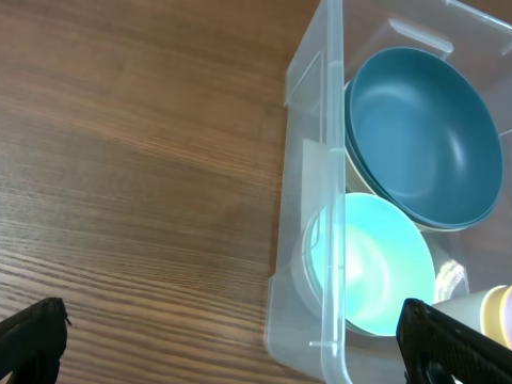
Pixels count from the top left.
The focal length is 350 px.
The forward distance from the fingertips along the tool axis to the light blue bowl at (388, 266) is 19.6 cm.
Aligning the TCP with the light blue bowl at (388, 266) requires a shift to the right.
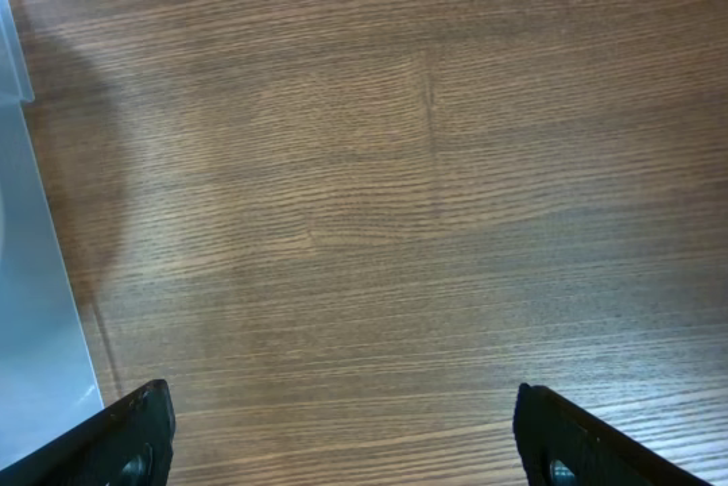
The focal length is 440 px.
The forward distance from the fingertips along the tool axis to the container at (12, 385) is 13.1 cm.
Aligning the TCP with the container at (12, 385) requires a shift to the left.
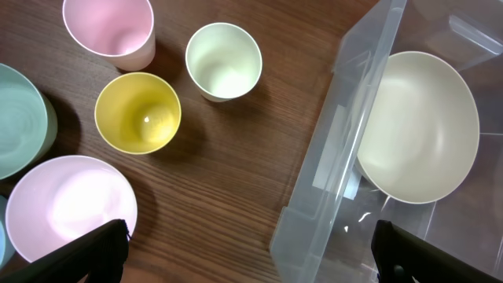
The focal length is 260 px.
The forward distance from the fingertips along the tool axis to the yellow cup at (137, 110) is 22.2 cm.
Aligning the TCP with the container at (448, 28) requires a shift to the right.
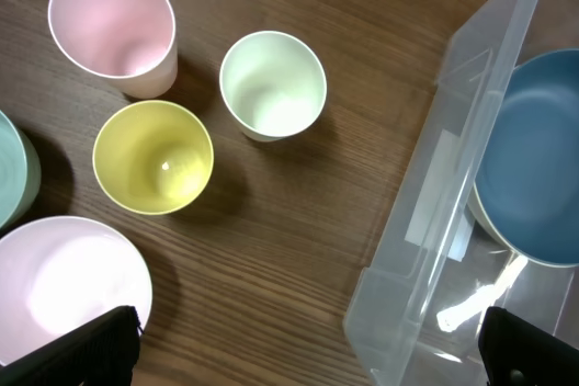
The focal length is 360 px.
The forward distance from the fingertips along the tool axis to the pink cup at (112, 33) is 25.2 cm.
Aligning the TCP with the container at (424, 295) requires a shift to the right.
